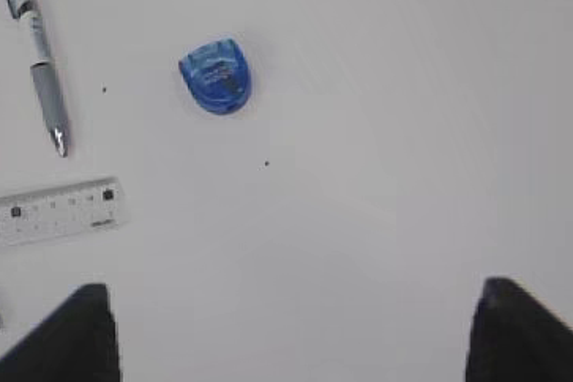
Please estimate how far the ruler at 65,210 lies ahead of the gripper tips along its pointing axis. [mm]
282 millimeters.
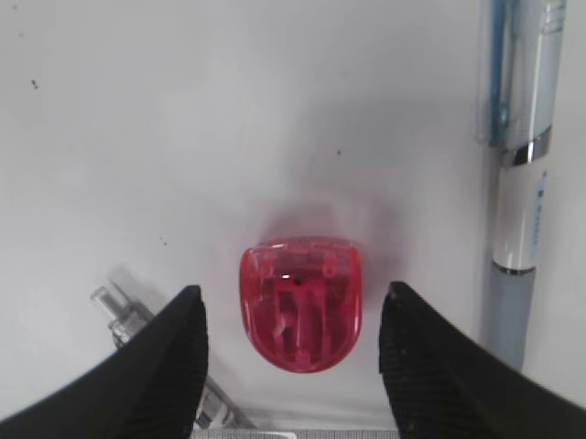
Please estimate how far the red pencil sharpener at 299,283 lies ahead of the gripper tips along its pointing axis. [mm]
10 millimeters.
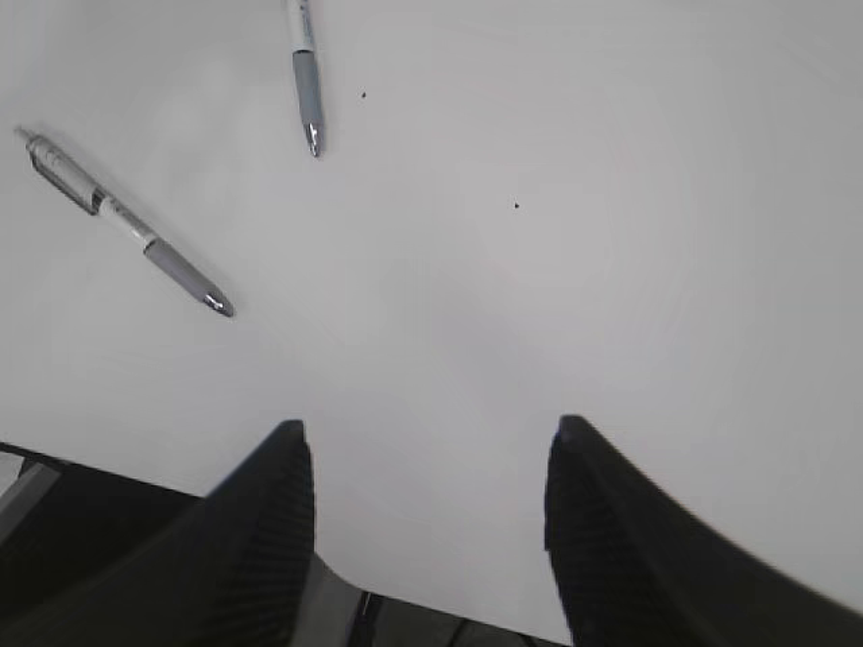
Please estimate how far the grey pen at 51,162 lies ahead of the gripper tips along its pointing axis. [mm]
259 millimeters.
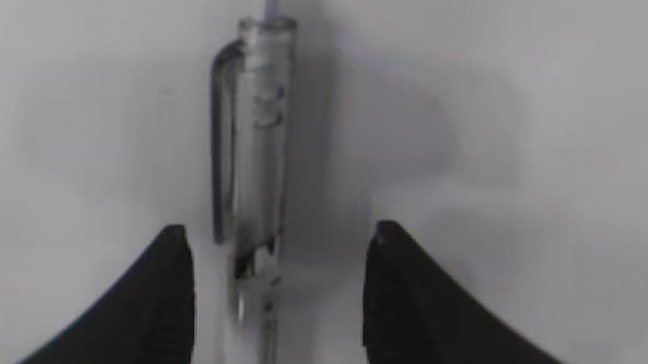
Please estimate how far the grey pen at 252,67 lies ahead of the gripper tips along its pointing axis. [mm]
6 millimeters.
